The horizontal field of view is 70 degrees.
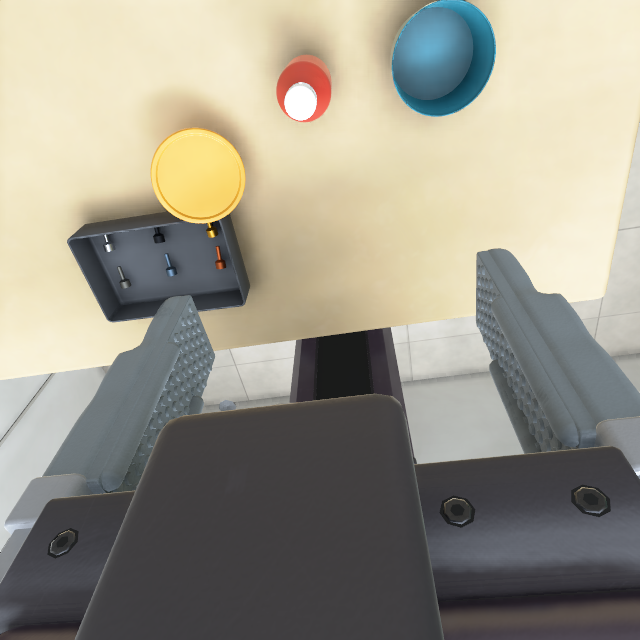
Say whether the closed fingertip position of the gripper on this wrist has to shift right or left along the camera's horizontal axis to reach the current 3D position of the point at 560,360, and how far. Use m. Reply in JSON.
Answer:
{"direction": "right", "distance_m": 0.046}

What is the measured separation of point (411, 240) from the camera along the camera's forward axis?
1.995 feet

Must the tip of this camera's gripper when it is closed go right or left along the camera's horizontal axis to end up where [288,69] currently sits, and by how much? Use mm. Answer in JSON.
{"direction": "left", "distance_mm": 35}

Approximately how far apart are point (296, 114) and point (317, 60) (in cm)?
10.5

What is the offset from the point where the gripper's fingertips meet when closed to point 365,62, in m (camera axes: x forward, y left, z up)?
(0.333, -0.044, 0.274)

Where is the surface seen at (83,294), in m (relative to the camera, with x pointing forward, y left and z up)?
(0.668, 0.347, 0.037)

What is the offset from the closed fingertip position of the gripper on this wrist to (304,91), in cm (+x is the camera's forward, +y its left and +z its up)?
(23.2, 1.8, 19.1)

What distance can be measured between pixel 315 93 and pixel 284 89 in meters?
0.036

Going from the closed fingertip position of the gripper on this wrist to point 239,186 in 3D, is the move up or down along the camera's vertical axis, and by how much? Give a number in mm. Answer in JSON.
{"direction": "up", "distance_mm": 152}

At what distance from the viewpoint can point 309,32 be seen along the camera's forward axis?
47.7 cm

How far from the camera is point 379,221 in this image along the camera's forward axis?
59.4 centimetres

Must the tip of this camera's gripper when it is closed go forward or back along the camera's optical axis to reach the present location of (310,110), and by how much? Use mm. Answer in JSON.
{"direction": "forward", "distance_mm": 240}

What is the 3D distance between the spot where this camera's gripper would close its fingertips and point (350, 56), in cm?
43.3

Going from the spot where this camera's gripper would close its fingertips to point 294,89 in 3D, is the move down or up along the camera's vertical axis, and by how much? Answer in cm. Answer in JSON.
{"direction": "up", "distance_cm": 19.3}

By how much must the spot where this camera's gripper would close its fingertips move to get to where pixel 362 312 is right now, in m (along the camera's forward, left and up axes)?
(0.517, -0.058, 0.007)

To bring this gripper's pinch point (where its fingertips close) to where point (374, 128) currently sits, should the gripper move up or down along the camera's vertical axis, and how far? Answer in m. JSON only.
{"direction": "up", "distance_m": 0.218}

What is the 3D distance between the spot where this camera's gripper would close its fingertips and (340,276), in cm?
48.7

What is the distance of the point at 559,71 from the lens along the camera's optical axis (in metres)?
0.492

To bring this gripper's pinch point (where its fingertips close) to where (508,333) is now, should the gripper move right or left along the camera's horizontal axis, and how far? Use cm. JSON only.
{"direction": "right", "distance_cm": 4.1}

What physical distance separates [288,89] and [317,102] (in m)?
0.029
